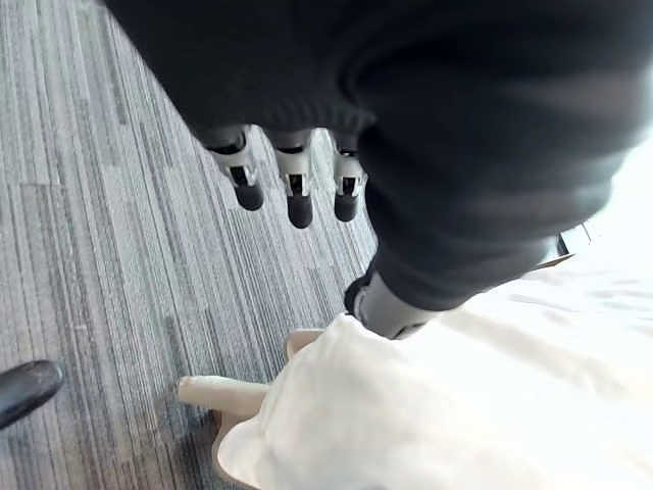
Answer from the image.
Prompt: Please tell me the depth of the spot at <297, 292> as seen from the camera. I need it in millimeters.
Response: 733 mm

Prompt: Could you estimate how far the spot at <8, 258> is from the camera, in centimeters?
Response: 46.5 cm

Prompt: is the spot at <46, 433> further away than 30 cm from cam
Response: yes

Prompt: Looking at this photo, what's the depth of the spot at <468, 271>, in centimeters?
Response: 6.2 cm

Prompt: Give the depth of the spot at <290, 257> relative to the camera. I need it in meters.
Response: 0.754 m

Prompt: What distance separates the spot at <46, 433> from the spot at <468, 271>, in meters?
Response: 0.624 m

